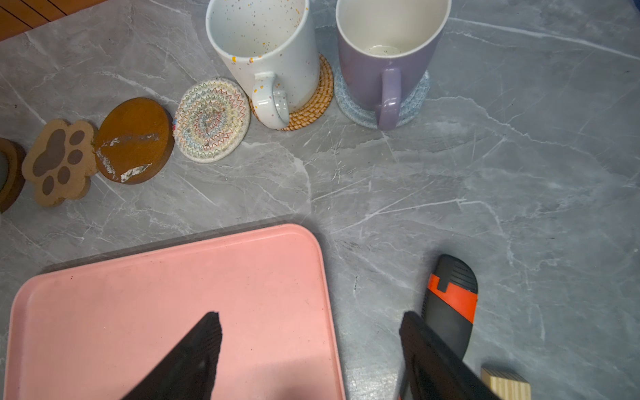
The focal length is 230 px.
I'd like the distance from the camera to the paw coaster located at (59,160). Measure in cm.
30.4
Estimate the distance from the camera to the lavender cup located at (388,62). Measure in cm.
17.1
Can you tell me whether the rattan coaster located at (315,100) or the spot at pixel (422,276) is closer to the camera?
spot at pixel (422,276)
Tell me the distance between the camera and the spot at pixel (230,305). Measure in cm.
24.5
